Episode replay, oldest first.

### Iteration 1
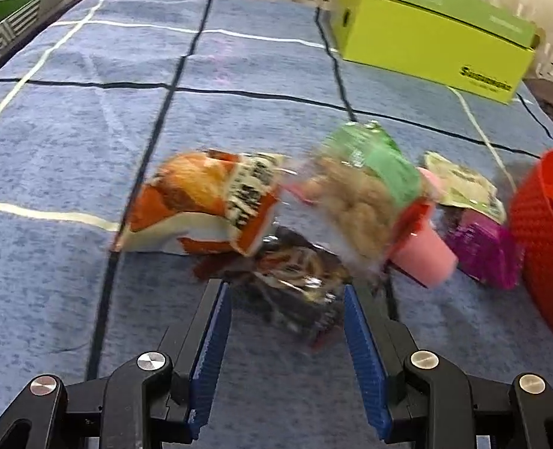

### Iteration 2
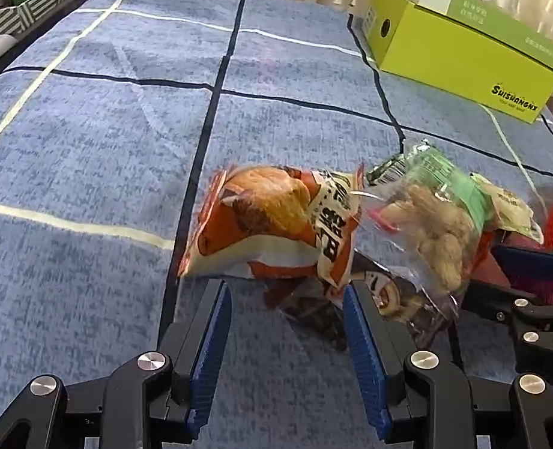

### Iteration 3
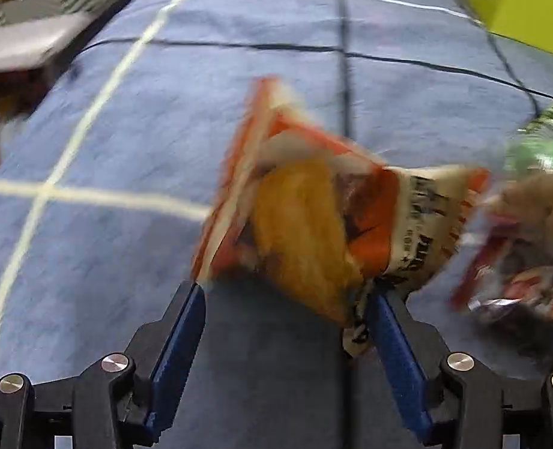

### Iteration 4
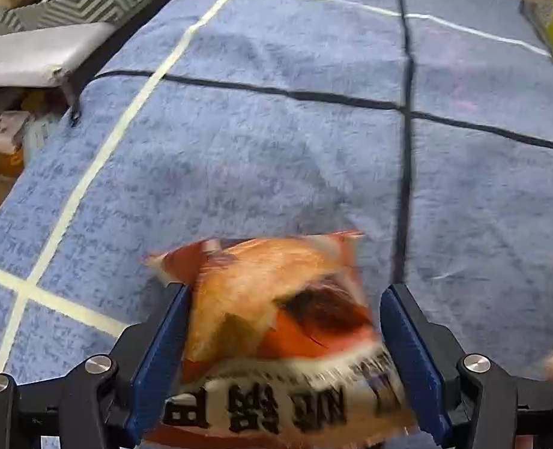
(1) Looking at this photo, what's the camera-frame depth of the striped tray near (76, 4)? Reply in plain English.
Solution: The range from the camera to the striped tray near (76, 4) is 0.281 m.
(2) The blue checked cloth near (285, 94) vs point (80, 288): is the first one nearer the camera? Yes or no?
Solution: No.
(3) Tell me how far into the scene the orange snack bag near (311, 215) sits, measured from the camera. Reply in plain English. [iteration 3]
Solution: In camera coordinates, the orange snack bag near (311, 215) has a depth of 0.115 m.
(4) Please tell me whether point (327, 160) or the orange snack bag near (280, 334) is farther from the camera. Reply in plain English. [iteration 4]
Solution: Of point (327, 160) and the orange snack bag near (280, 334), the one farther from the camera is point (327, 160).
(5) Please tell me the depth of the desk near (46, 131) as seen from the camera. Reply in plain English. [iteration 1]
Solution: The distance between the lens and the desk near (46, 131) is 0.248 m.
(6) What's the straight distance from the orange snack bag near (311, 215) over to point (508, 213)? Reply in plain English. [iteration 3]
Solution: A straight line from the orange snack bag near (311, 215) to point (508, 213) would be 0.112 m long.
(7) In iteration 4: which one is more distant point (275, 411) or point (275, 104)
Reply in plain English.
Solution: Of point (275, 411) and point (275, 104), the camera is farther from point (275, 104).
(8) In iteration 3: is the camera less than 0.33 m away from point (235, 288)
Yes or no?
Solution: Yes.
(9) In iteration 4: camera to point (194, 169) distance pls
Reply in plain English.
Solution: The camera sees point (194, 169) at a depth of 0.181 m.
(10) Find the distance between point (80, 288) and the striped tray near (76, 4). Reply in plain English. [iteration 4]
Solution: Measured point to point, point (80, 288) and the striped tray near (76, 4) are 0.304 m apart.
